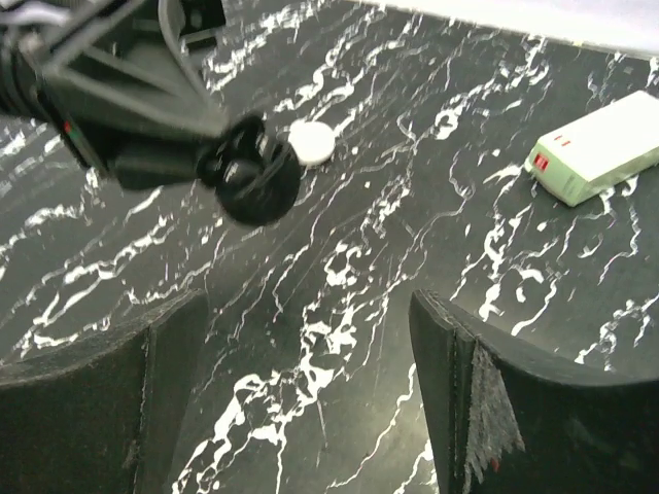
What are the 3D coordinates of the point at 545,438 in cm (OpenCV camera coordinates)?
(3.3, 2.8, 6.1)

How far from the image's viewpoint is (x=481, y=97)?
429 millimetres

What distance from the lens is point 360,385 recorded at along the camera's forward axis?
0.287m

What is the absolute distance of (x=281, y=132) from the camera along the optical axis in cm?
44.8

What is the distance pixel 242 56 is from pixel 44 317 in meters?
0.399

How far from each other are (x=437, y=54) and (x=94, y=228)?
43.3cm

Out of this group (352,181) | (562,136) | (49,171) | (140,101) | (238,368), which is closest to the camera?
(140,101)

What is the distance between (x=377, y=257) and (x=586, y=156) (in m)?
0.183

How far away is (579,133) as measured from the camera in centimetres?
33.1

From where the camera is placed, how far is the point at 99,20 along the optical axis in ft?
0.663

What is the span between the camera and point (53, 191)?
456 mm

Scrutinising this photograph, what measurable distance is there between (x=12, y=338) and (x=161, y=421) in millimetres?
349

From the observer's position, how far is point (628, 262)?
30.4 cm

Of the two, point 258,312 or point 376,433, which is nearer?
point 376,433

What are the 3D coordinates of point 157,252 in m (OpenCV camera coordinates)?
(-0.164, 0.002, 0.383)

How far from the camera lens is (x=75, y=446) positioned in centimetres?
6.8

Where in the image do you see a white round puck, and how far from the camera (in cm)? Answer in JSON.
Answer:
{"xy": [311, 142], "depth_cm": 40.7}

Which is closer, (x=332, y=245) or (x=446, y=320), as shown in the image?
(x=446, y=320)
